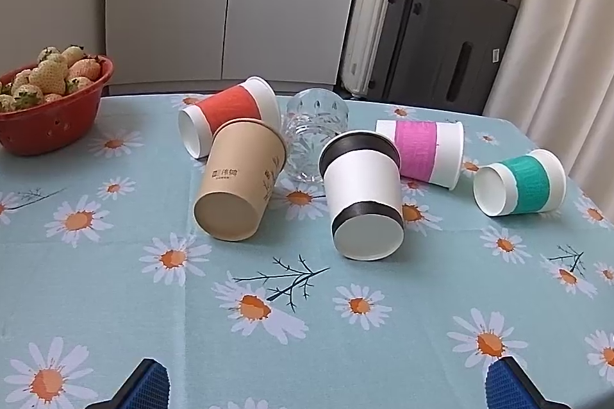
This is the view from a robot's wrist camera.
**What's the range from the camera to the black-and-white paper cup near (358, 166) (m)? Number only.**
0.309

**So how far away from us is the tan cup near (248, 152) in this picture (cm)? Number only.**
30.0

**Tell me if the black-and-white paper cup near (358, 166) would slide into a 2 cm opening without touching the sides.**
no

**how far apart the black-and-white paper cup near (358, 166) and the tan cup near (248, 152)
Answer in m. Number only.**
0.088

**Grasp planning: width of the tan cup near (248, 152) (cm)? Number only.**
5.5

